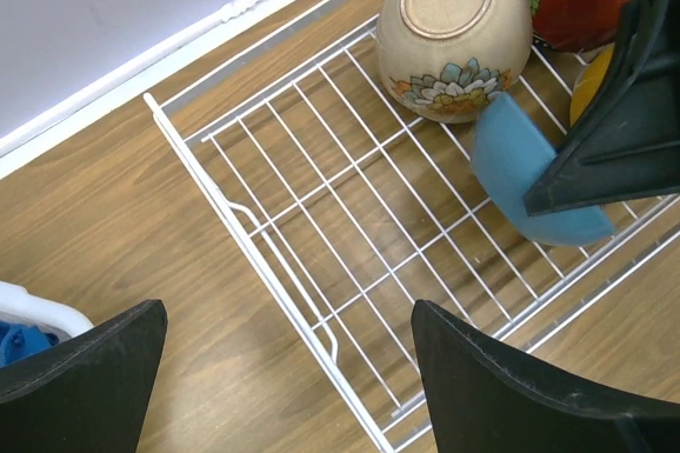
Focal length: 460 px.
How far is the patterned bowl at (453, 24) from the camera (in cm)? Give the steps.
Actual size ≈ 10.9 cm
Edge pixels: (377, 44), (531, 44)
Apparent size = 531 - 377 = 154 px
Distance = focal length · actual size / apparent size = 460 · 10.9 / 154 = 32.6 cm
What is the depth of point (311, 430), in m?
0.37
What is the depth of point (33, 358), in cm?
9.6
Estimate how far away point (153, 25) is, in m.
0.41
